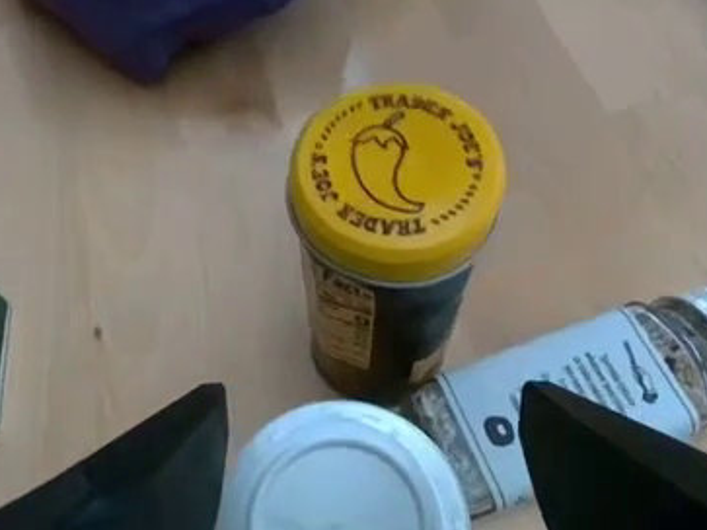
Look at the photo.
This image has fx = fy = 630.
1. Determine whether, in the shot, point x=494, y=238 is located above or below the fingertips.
Above.
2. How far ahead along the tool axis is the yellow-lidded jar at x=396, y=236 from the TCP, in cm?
3.4cm.
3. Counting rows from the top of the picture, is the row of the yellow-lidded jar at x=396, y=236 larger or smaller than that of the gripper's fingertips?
Smaller.
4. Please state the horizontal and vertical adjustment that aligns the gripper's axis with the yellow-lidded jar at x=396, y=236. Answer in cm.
Right 0.6cm, then up 2.1cm.
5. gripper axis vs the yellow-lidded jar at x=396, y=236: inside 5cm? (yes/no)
Yes.
